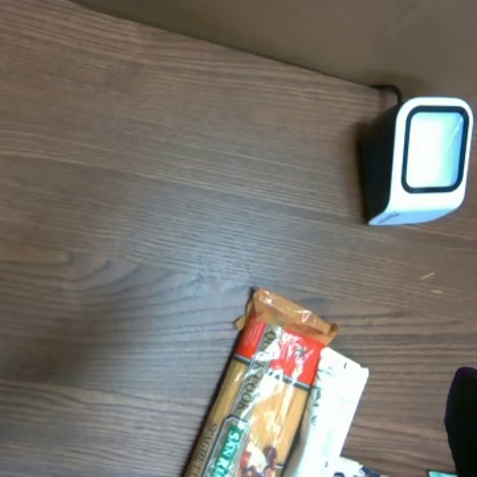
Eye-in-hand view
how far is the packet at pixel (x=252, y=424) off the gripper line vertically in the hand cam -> 260 mm down.
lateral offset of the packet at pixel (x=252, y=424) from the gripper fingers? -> 36 mm to the right.
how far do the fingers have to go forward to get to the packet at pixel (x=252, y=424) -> 215 mm.
